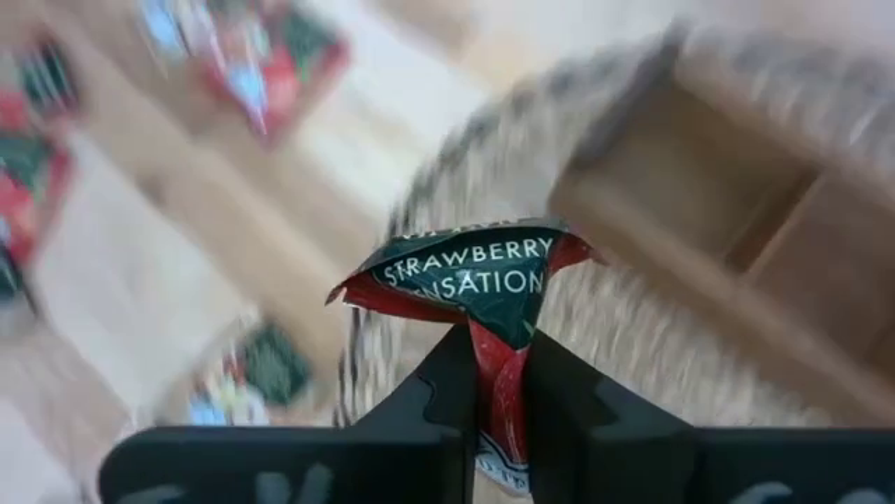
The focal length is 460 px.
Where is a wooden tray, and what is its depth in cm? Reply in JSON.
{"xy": [732, 214], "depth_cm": 22.6}
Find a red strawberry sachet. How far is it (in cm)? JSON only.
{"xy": [462, 275], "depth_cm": 8.8}
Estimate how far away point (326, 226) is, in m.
0.253
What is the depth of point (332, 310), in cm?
24.4
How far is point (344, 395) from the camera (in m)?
0.235
